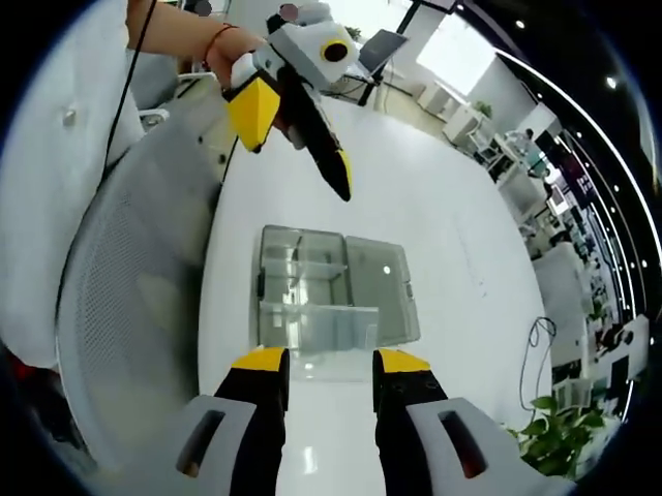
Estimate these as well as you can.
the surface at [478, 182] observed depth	30.8 inches
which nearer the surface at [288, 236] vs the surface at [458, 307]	the surface at [288, 236]
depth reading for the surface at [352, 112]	24.9 inches
